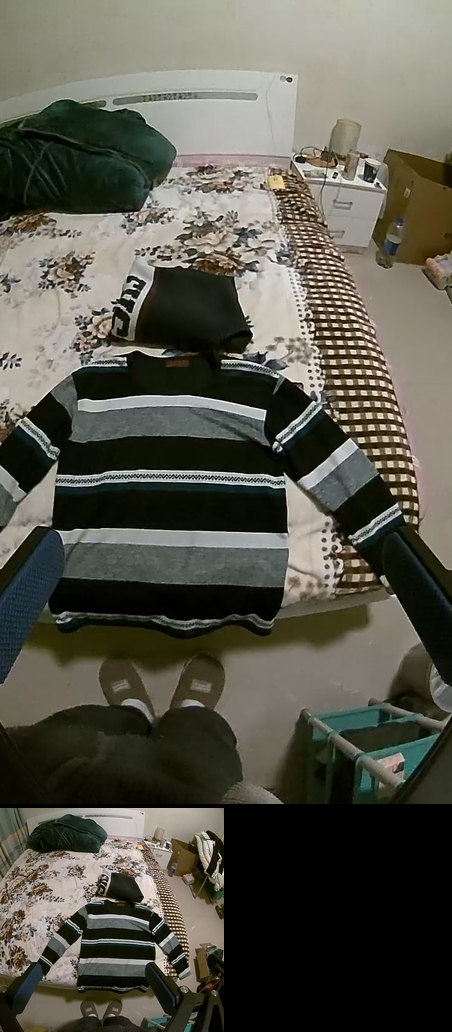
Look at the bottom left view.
<question>Which is further into the scene, the bed at (x=35, y=893) or the striped sweater at (x=116, y=938)? Reply in plain English.</question>
<answer>That's the bed.</answer>
<question>Is the folded black garment at (x=122, y=887) in excess of 200cm from the lens? Yes or no?</question>
<answer>no</answer>
<question>If I'm looking through this camera, how far away is the checked blanket at (x=173, y=918)? Reply in plain English.</question>
<answer>85.3cm from the camera.</answer>
<question>Checking: how far is the spot at pixel (x=62, y=945) from my camera right now? Reply in plain English.</question>
<answer>Roughly 68.1cm.</answer>
